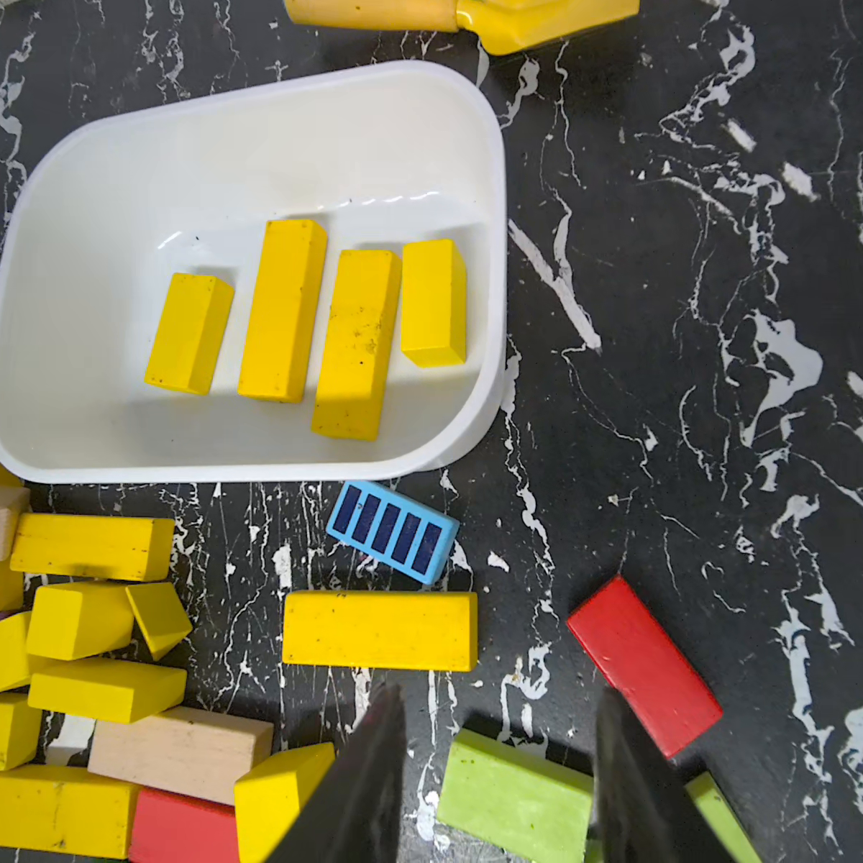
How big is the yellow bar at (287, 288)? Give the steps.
True size ≈ 9.1 cm
Opposite edges: (269, 400), (299, 220)
Apparent size = √((299 − 269)² + (400 − 220)²) = 182 px
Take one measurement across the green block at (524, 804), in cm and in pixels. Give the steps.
True size ≈ 5.9 cm
Opposite edges: (446, 775), (587, 828)
Apparent size = √((587 − 446)² + (828 − 775)²) = 151 px
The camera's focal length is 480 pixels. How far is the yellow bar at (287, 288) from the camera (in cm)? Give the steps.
Depth = focal length × true size ÷ apparent size = 480 × 9.1 ÷ 182 = 24.0 cm
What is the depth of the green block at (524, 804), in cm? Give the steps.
Depth = focal length × true size ÷ apparent size = 480 × 5.9 ÷ 151 = 18.8 cm
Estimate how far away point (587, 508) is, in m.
0.221
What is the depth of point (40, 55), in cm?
35.1
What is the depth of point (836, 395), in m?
0.208
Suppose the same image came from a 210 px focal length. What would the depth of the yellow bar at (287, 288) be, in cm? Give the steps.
Depth = focal length × true size ÷ apparent size = 210 × 9.1 ÷ 182 = 10.5 cm
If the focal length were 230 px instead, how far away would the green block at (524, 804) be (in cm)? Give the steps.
Depth = focal length × true size ÷ apparent size = 230 × 5.9 ÷ 151 = 9.0 cm
